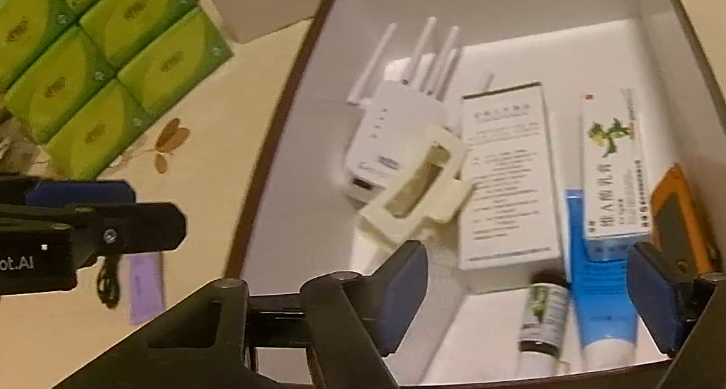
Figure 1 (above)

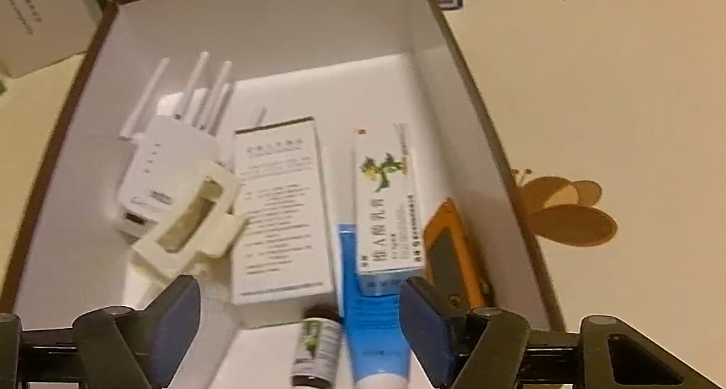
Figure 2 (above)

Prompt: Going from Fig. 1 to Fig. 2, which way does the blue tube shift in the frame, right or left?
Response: Left.

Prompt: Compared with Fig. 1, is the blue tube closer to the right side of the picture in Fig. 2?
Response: No.

